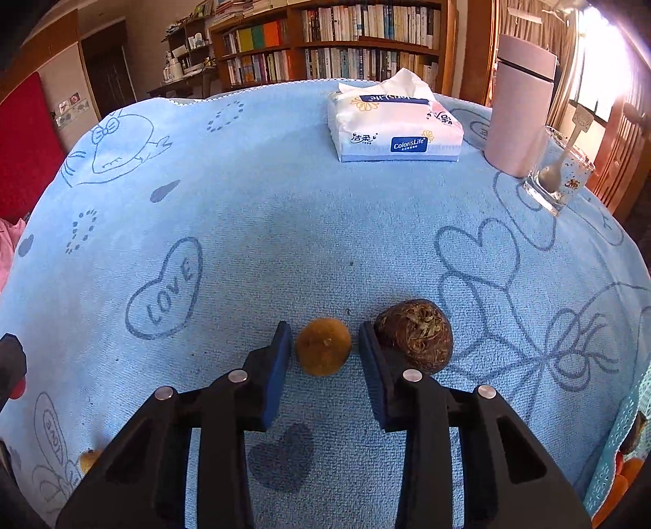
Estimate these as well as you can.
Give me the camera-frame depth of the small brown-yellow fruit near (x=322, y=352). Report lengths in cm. It's about 10.4 centimeters away.
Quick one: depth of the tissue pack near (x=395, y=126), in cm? Its depth is about 18.7 centimeters.
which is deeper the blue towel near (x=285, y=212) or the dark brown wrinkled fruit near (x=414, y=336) It would be the blue towel.
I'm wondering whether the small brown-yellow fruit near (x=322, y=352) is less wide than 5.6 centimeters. Yes.
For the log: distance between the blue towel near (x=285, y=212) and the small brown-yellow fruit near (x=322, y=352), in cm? Best guess: 10.8 centimeters.
